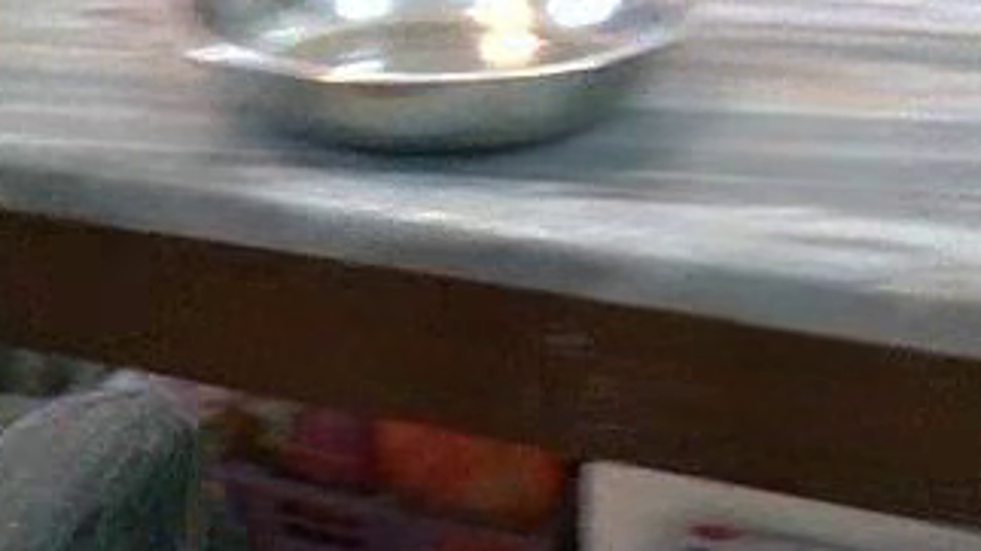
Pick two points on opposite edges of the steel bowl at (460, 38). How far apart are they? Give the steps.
Actual size ≈ 14.3 cm
Opposite edges: (187, 38), (680, 38)
Size in pixels = 680 − 187 = 493 px
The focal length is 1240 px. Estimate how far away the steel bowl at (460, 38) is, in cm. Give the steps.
Depth = focal length × actual size / size in pixels = 1240 × 14.3 / 493 = 36.0 cm
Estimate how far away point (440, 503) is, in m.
1.039
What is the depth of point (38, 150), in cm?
34.1
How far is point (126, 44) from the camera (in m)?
0.405
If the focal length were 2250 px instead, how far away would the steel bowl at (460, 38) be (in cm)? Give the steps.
Depth = focal length × actual size / size in pixels = 2250 × 14.3 / 493 = 65.3 cm
